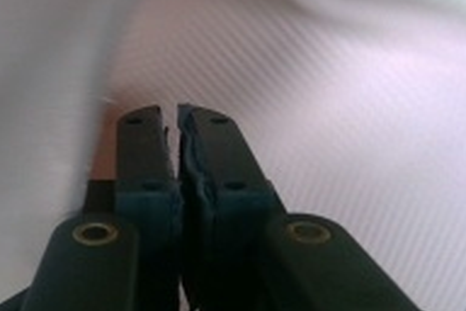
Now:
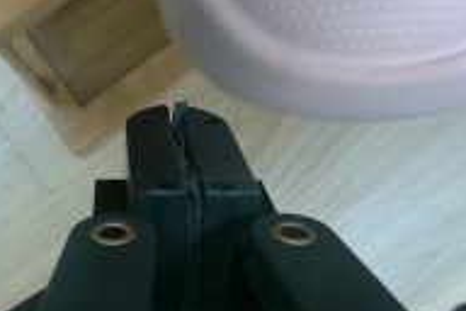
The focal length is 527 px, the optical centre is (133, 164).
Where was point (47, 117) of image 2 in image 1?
out of view
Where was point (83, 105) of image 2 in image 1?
out of view
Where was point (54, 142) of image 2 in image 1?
out of view
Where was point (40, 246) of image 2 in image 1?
out of view
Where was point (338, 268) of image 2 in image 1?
on the gripper
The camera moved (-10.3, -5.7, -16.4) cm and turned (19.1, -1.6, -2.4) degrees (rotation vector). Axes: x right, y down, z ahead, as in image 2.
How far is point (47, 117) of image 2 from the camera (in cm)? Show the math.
In image 1: out of view, so can't triangulate
Depth ≈ 33.0 cm
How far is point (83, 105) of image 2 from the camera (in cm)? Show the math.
In image 1: out of view, so can't triangulate
Depth ≈ 32.3 cm
